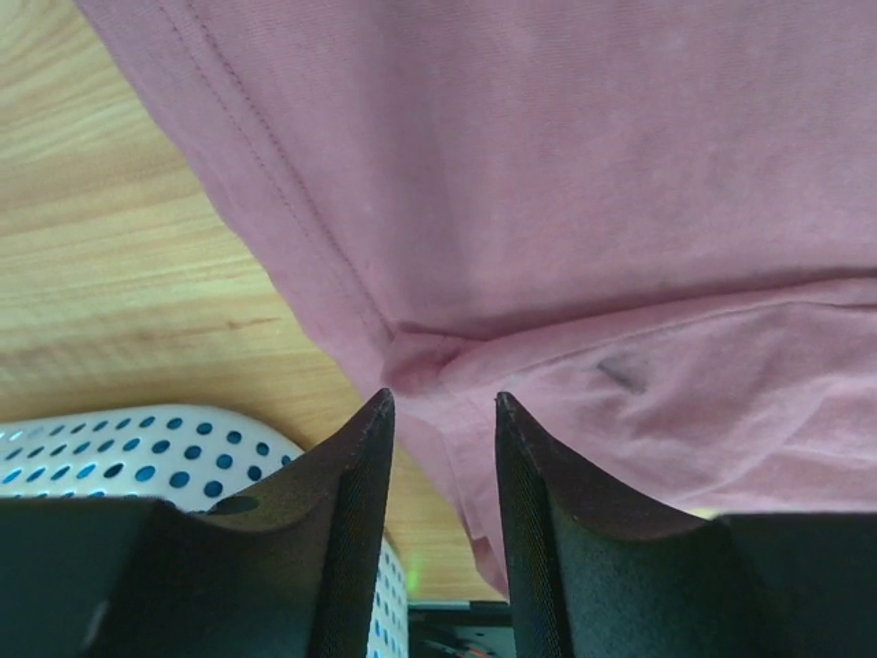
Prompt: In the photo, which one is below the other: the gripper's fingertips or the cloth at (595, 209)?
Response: the gripper's fingertips

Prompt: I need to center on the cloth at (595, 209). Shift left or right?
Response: right

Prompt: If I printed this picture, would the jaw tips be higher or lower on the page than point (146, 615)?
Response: higher

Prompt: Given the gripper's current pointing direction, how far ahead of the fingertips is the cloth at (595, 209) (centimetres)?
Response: 3.5 centimeters

